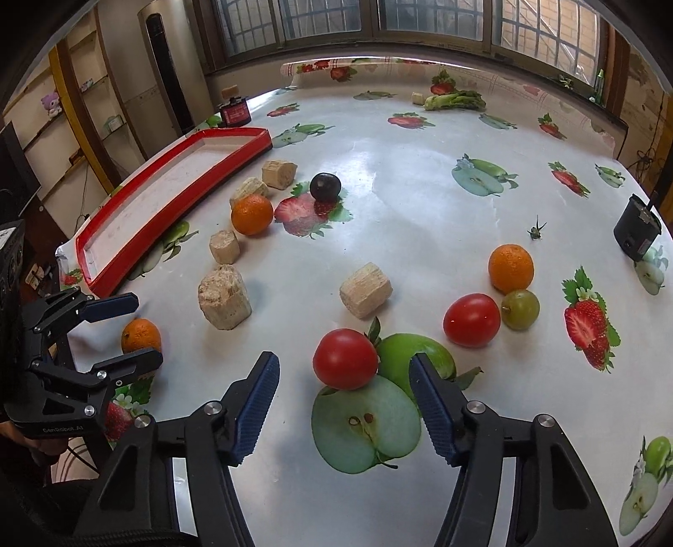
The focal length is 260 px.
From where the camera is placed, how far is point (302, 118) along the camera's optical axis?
1.246ft

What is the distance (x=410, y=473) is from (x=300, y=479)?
0.189 feet

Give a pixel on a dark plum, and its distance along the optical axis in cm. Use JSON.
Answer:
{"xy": [325, 186], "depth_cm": 21.2}

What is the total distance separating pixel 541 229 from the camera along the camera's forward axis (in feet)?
0.62

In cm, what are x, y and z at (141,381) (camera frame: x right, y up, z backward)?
(-15.1, -6.9, -14.2)

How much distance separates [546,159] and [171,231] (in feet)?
1.72

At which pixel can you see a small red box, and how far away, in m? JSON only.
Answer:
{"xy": [234, 112], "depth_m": 0.383}

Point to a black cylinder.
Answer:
(637, 232)

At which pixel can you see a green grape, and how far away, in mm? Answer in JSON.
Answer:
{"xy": [520, 307], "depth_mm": 131}

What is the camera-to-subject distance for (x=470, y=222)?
0.651 feet

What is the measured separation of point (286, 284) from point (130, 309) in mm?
144

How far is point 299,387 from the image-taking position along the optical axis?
0.455 ft

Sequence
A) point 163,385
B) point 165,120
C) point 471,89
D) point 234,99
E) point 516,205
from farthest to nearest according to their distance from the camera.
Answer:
point 165,120 → point 471,89 → point 234,99 → point 516,205 → point 163,385

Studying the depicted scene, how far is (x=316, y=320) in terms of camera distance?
16.1 centimetres

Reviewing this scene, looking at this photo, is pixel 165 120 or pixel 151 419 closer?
pixel 151 419

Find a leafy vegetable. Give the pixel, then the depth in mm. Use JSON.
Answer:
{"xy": [454, 100], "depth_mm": 366}

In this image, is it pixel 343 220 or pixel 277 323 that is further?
pixel 343 220

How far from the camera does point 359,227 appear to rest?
20.5cm

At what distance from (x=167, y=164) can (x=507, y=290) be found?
50.8 cm

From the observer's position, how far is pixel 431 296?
0.16 metres

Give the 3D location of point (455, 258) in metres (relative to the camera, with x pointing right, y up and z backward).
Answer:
(0.083, 0.023, -0.178)

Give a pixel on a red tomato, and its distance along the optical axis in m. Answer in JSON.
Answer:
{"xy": [345, 359], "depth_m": 0.121}

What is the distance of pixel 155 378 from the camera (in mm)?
144
